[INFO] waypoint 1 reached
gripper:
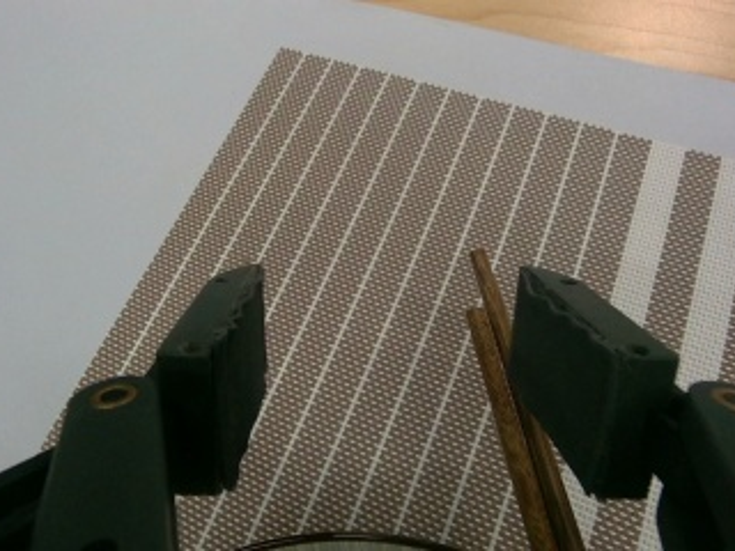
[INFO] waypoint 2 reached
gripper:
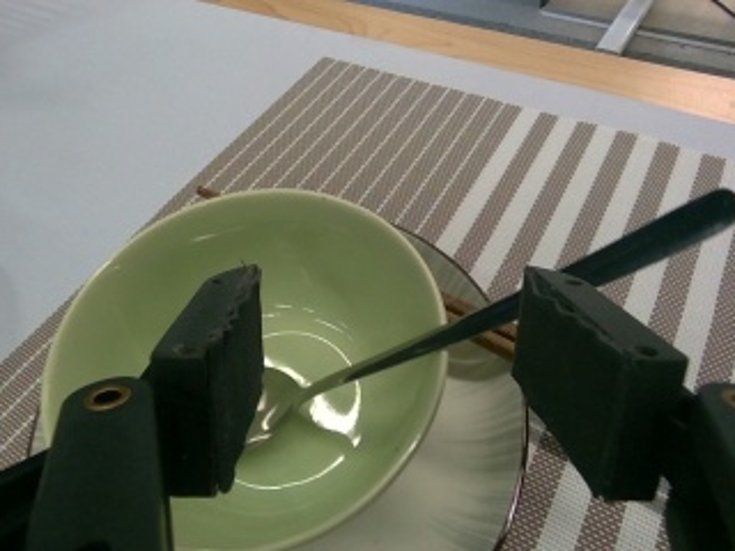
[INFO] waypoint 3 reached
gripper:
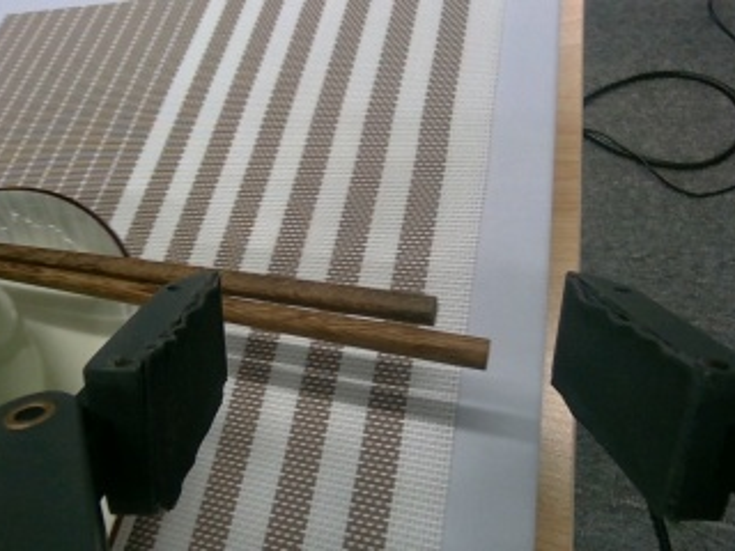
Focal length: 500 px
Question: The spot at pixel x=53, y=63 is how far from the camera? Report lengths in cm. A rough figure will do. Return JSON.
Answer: {"answer_cm": 27}

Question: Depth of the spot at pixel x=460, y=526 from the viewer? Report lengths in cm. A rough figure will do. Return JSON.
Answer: {"answer_cm": 13}

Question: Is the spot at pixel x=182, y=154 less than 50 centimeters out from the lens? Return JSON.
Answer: {"answer": true}

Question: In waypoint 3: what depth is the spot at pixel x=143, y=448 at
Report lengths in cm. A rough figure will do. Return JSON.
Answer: {"answer_cm": 7}

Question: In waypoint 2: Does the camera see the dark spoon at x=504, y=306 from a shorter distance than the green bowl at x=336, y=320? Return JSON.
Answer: {"answer": true}

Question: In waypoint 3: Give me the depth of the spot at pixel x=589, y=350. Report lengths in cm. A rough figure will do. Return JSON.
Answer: {"answer_cm": 9}

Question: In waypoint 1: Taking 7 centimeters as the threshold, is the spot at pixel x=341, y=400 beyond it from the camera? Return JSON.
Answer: {"answer": true}

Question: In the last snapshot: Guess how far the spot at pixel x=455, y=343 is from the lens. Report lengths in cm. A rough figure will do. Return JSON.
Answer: {"answer_cm": 12}

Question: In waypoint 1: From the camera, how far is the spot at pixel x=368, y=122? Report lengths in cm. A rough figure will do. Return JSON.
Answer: {"answer_cm": 19}

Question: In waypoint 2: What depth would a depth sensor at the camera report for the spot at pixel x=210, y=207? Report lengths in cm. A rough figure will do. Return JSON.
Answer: {"answer_cm": 18}

